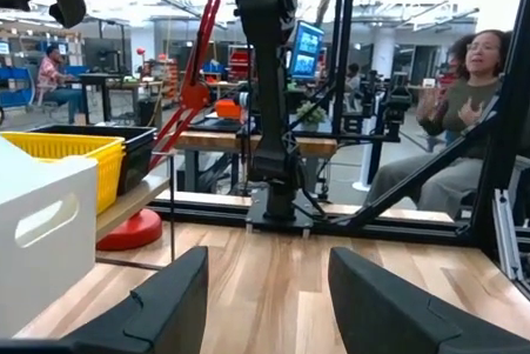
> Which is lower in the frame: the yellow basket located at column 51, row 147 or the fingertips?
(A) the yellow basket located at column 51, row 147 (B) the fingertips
(B)
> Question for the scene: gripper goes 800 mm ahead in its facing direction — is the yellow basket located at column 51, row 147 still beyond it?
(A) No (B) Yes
(A)
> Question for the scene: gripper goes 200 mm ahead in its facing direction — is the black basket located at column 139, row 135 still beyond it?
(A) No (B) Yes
(B)
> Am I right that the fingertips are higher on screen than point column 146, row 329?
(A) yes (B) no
(A)
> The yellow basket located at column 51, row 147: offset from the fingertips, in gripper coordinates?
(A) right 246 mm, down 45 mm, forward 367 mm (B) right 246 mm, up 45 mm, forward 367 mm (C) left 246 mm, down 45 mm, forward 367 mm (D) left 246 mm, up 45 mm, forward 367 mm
(C)
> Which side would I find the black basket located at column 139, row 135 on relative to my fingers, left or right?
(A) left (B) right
(A)
